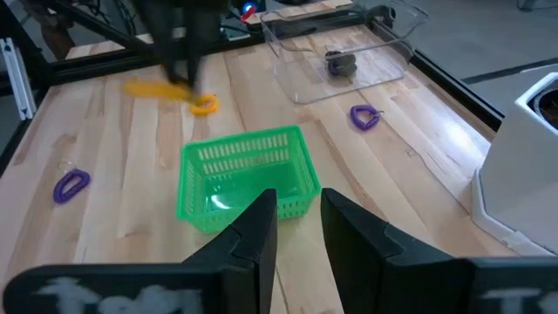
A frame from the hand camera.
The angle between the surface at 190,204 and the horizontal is 79°.
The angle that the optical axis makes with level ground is 47°.
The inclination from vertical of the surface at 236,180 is 87°.
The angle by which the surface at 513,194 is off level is 85°.
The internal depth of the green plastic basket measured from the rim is 5.6cm.
